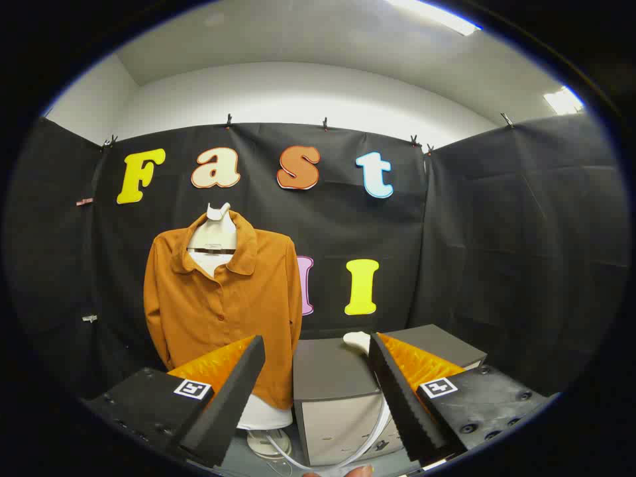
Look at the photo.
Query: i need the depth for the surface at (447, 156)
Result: 0.985 meters
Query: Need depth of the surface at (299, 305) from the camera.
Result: 0.541 meters
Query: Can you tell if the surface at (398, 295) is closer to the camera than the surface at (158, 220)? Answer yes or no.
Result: no
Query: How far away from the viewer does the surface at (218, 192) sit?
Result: 0.899 meters
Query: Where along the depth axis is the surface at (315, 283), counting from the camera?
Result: 0.978 meters
